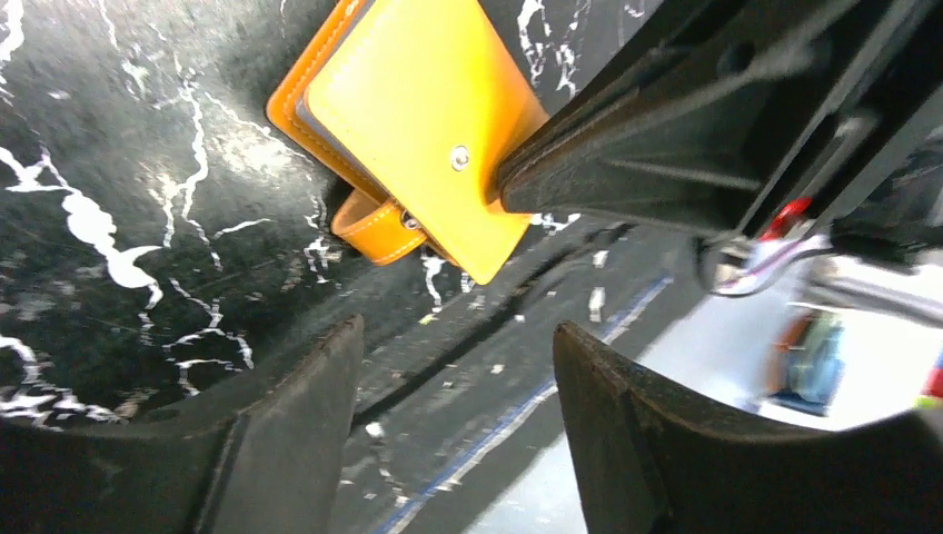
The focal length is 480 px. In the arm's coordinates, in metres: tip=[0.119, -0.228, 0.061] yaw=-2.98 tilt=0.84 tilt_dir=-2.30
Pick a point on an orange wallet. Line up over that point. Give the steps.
Orange wallet: at (404, 100)
Spot straight below the gripper: (368, 278)
Offset right in the picture ≈ -0.001 m
Offset up in the picture ≈ 0.066 m
Picture right, in the arm's axes = (cos(yaw), sin(yaw)) = (cos(-2.98), sin(-2.98)) = (-0.987, -0.161)
Picture up, in the arm's axes = (-sin(yaw), cos(yaw)) = (0.161, -0.987)
Move = offset right * picture right + offset up * picture up = -0.001 * (-0.987, -0.161) + 0.066 * (0.161, -0.987) = (0.012, -0.065) m
Target = tip + move = (0.119, -0.228) + (0.012, -0.065) = (0.131, -0.293) m
Distance to move = sqrt(0.012^2 + (-0.065)^2) = 0.066 m
Lined up before the move (within 0.02 m)? 0.066 >= 0.02, so no
